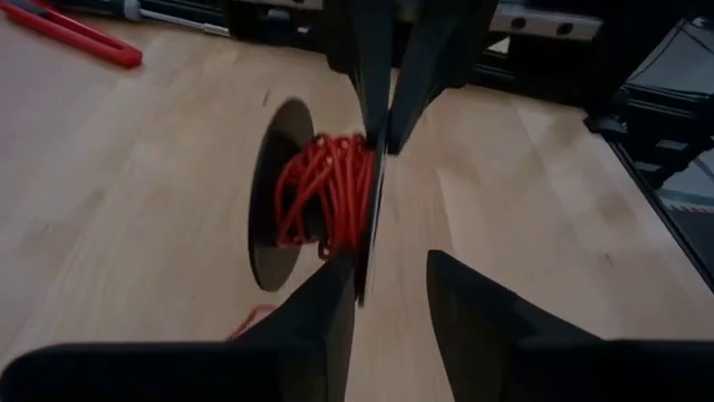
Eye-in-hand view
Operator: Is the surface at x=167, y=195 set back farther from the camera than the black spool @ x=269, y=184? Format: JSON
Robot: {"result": true}
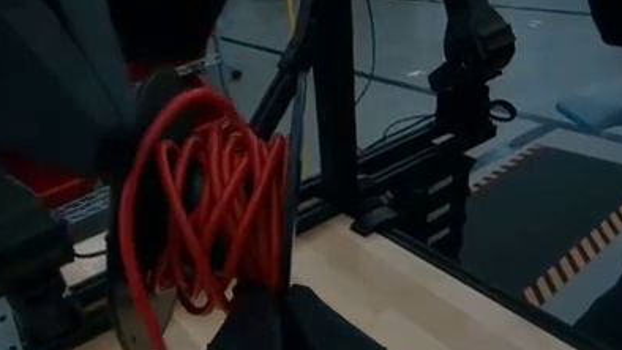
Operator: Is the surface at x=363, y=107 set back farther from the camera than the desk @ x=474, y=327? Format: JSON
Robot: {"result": true}
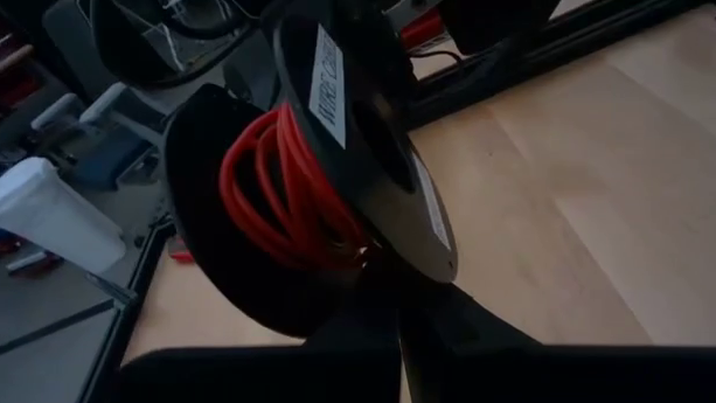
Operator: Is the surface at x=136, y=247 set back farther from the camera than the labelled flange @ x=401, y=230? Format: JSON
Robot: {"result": true}
